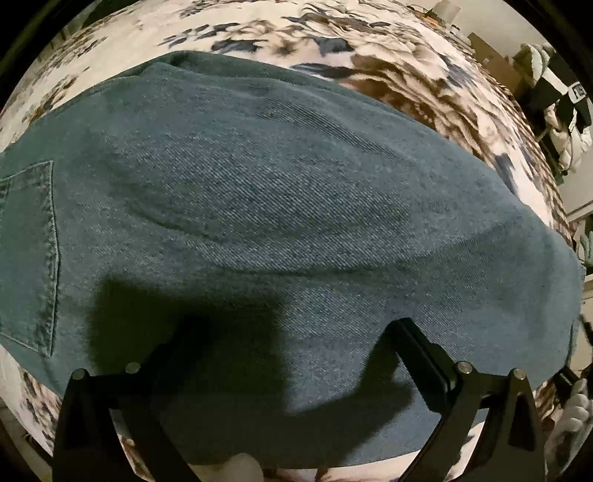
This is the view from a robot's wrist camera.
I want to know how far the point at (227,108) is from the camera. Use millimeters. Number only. 87
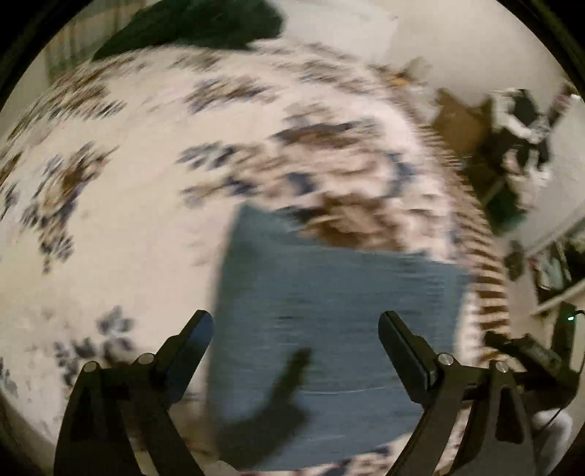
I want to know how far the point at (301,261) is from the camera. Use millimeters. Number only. 264
